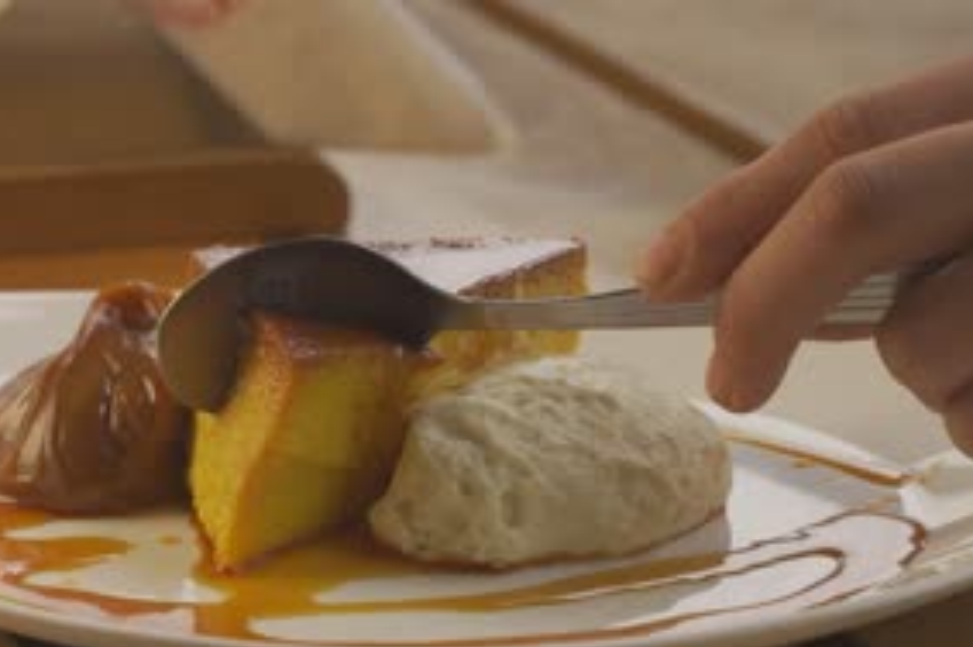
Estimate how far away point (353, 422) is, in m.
0.797
